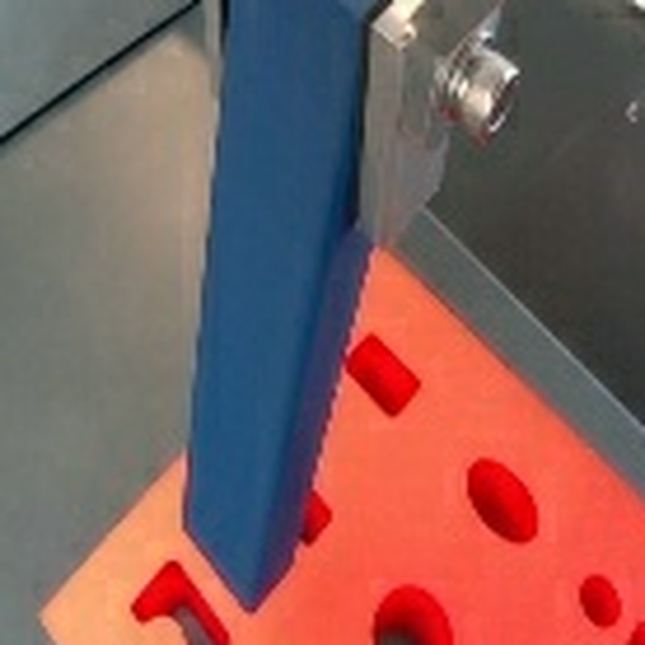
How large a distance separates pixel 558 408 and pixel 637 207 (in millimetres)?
98

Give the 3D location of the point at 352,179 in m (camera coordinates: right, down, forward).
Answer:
(0.005, -0.020, 0.134)

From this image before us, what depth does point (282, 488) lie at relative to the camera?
7.51 inches

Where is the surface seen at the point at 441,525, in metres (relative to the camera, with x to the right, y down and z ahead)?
(0.056, 0.072, 0.350)

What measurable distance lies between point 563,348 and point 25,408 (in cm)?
32.4

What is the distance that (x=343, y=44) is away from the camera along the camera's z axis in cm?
11.8

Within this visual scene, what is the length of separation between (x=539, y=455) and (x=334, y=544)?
0.357 ft

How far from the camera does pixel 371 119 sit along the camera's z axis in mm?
123

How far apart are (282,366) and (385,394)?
25.2cm

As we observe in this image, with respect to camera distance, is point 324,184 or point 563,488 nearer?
point 324,184

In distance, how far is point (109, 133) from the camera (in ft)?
1.69

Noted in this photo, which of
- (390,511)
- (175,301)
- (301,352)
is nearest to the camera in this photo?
(301,352)

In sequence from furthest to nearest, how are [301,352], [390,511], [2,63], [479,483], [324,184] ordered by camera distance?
1. [2,63]
2. [479,483]
3. [390,511]
4. [301,352]
5. [324,184]

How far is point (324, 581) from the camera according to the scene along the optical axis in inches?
13.20

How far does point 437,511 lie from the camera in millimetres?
353

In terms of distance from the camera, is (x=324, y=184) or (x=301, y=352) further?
(x=301, y=352)

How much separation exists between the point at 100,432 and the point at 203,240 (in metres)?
0.12

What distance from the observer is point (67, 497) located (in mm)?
397

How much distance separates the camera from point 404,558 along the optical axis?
1.123 feet

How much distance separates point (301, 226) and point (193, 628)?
0.26m

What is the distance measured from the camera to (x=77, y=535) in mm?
388

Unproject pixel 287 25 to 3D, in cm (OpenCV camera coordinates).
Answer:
(-0.6, -3.9, 12.6)

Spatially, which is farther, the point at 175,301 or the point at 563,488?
the point at 175,301
